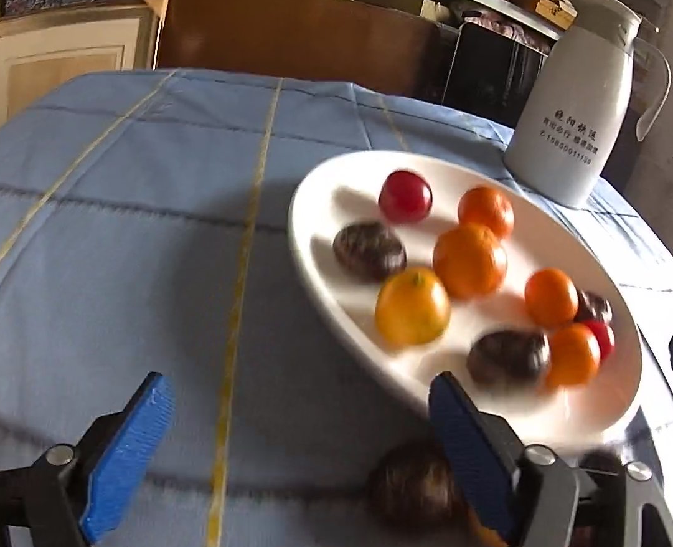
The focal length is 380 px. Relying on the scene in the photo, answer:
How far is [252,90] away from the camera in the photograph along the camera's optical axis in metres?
0.467

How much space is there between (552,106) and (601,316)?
0.312 metres

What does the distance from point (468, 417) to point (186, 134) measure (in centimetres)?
34.3

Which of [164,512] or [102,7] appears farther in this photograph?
[102,7]

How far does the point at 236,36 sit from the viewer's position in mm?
937

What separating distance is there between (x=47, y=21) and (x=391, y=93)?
3.696 feet

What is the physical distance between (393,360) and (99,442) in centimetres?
13.7

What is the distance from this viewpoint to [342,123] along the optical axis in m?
0.441

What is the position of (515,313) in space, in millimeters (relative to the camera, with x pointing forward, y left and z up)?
(236, -120, -26)

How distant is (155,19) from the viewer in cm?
80.6

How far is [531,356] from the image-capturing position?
157 millimetres

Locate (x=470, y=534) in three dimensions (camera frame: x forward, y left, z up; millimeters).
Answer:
(130, -61, -111)

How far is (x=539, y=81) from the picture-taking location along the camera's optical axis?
418mm

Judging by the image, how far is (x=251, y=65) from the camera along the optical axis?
39.34 inches

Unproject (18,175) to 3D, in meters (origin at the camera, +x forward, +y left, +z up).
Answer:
(0.225, 0.256, 0.082)

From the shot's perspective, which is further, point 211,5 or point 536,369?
point 211,5

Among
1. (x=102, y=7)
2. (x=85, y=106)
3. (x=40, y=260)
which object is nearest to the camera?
(x=40, y=260)

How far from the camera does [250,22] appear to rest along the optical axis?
0.922 m

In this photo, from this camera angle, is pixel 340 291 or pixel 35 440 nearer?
pixel 35 440

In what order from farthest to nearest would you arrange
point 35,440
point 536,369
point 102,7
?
point 102,7
point 536,369
point 35,440

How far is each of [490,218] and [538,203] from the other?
0.703 ft

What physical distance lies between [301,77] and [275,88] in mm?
649

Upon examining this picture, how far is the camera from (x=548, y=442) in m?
0.132
